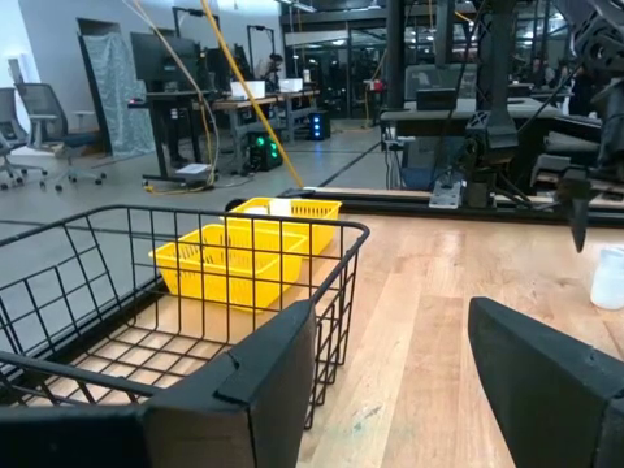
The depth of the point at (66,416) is 0.036 metres.
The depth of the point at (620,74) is 0.432 metres.
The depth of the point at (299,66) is 5.208 metres.
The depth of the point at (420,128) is 1.143 metres.
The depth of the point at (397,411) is 0.328 metres.
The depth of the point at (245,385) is 0.063 metres.
